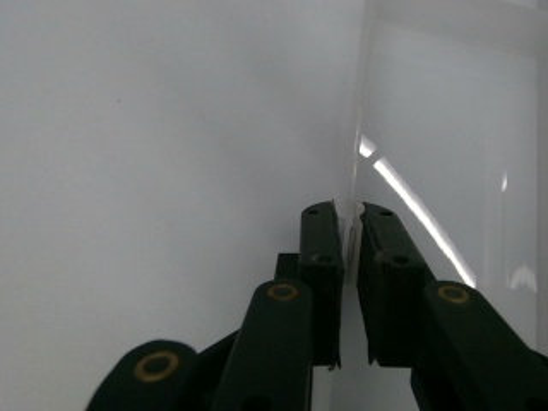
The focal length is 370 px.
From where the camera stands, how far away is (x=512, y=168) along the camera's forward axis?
12.1cm

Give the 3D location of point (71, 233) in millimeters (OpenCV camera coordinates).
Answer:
(-57, 8, 111)

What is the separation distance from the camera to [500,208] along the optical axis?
11.8cm

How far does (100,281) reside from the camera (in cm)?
10.8

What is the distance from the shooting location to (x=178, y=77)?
124 mm

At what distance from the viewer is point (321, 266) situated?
0.228 feet

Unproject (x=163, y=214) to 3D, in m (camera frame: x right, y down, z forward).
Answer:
(-0.032, 0.003, 0.113)

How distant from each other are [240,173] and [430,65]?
3.09 inches

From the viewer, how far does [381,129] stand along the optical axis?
0.401 ft

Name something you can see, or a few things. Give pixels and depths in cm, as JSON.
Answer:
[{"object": "box", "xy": [461, 154], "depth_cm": 12.1}]

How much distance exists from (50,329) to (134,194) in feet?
0.138

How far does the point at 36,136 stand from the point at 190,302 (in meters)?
0.068

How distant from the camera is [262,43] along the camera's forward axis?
128 millimetres

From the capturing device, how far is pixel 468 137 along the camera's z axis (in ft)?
0.403

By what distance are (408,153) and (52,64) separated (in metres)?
0.117

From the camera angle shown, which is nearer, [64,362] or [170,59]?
[64,362]
